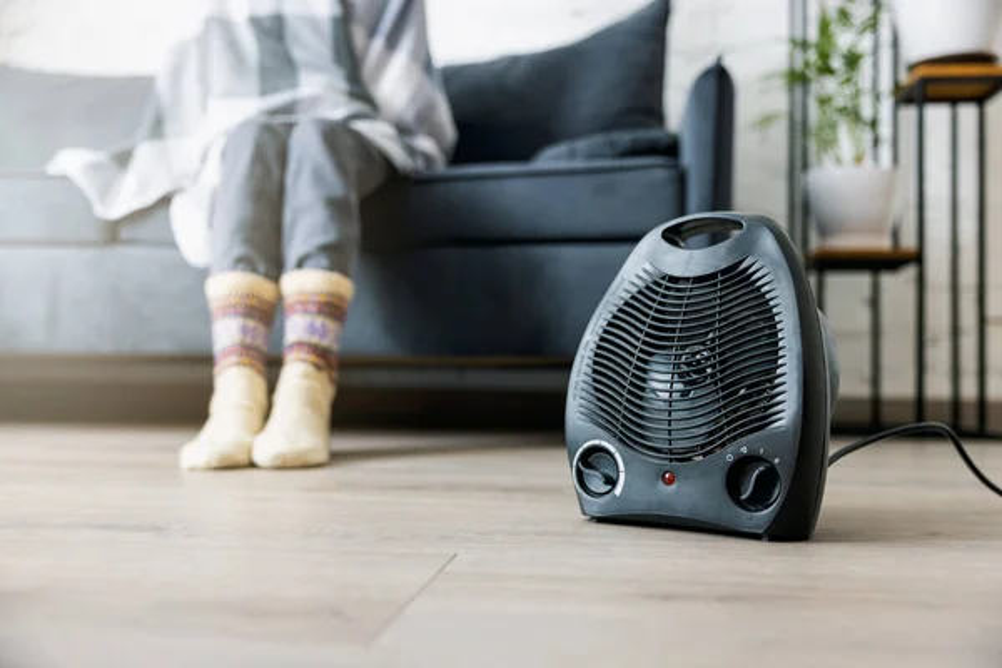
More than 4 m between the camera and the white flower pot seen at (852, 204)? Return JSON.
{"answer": false}
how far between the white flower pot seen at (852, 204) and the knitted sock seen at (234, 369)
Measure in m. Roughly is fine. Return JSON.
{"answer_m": 1.2}
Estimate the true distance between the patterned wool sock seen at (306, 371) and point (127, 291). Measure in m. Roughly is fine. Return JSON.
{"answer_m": 0.6}
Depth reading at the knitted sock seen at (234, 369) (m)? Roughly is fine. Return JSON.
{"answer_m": 2.1}
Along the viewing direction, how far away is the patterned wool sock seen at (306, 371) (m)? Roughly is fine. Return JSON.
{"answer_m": 2.1}
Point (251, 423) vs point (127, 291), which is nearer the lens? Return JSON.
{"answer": "point (251, 423)"}
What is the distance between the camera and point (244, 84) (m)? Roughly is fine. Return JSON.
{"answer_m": 2.6}
